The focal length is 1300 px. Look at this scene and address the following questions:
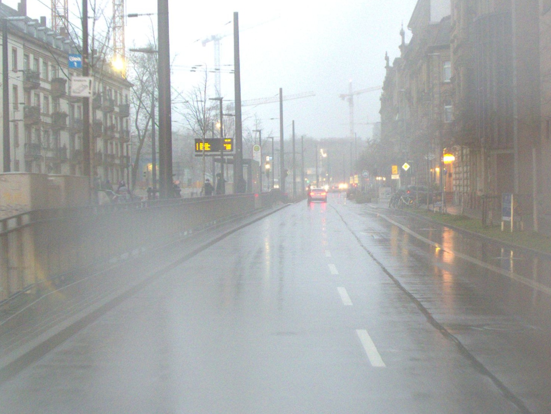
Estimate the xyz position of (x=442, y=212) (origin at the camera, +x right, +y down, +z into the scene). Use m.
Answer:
(9.76, 0.31, 76.35)

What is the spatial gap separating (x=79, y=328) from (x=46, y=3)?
736cm

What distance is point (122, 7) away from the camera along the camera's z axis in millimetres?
19692

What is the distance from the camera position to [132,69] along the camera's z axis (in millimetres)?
19740

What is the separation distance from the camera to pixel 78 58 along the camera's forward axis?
19521mm

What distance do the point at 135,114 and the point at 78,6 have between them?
182 centimetres

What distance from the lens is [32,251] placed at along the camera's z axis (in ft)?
46.8

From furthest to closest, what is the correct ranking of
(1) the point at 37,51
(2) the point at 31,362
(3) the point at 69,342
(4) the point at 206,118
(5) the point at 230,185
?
(5) the point at 230,185 → (4) the point at 206,118 → (1) the point at 37,51 → (3) the point at 69,342 → (2) the point at 31,362

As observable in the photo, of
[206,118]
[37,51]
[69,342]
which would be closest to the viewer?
[69,342]

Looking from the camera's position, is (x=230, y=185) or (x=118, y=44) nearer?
(x=118, y=44)

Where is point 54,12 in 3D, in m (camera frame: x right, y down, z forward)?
(-3.32, -2.90, 19.58)

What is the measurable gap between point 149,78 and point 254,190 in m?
41.6

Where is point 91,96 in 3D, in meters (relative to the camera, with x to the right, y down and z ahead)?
(-2.79, -1.65, 19.73)

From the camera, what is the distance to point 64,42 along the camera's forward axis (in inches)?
771

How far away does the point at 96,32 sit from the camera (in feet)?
64.4

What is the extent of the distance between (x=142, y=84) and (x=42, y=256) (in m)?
5.64

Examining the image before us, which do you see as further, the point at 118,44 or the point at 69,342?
the point at 118,44

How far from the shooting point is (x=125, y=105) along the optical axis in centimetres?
1971

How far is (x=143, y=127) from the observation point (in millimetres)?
19868

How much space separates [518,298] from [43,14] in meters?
11.8

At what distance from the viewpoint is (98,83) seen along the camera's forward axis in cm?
1971

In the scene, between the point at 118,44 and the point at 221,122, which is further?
the point at 221,122

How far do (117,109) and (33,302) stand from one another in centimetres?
596
